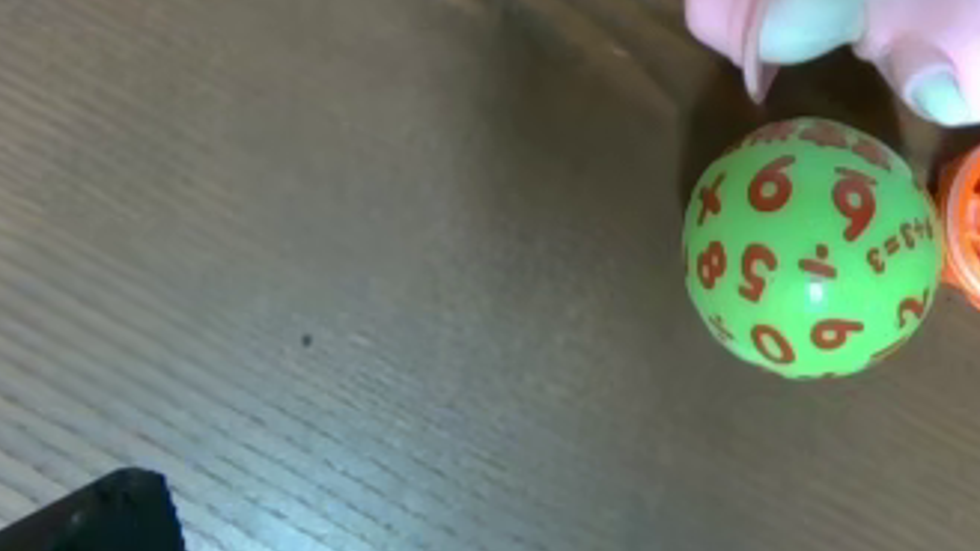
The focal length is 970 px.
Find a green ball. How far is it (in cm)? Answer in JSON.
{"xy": [814, 245], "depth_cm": 22.0}
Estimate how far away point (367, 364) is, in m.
0.267
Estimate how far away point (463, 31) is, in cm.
28.1
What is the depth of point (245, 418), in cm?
26.1
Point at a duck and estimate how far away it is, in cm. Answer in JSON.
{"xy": [942, 1], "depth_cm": 24.9}
